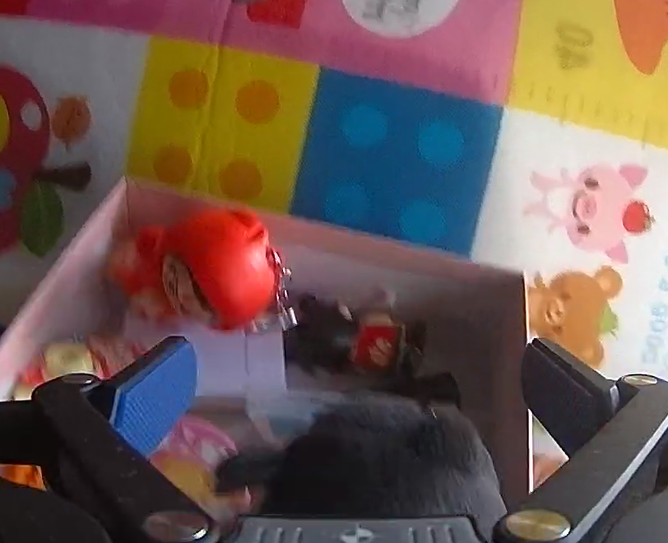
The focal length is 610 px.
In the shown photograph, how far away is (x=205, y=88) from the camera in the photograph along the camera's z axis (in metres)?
0.317

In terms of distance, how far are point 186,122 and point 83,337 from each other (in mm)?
131

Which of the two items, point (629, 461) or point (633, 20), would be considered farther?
point (633, 20)

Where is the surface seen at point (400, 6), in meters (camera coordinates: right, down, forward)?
(0.036, -0.142, 0.309)

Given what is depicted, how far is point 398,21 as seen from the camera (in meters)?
0.308

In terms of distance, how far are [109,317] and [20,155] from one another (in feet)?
0.438

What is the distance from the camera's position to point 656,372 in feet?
1.017

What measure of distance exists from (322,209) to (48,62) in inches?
7.49

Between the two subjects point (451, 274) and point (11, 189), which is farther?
point (11, 189)

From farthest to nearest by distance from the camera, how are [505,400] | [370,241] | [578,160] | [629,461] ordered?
[578,160], [370,241], [505,400], [629,461]

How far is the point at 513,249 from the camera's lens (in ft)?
1.033

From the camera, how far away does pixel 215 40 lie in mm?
314

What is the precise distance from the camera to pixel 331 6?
12.22 inches

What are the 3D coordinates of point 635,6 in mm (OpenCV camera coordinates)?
(180, -154, 309)

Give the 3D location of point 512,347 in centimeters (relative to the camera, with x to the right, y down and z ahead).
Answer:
(7.5, 3.3, 25.2)

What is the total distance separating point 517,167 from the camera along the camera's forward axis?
1.009ft

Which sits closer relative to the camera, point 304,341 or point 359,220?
point 304,341

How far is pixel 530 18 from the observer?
1.004 ft

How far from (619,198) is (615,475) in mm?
272

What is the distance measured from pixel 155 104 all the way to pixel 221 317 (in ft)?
0.468

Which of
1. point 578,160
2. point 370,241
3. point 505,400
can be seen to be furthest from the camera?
point 578,160

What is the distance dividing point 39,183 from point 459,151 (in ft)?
0.787

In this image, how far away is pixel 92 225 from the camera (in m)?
0.254
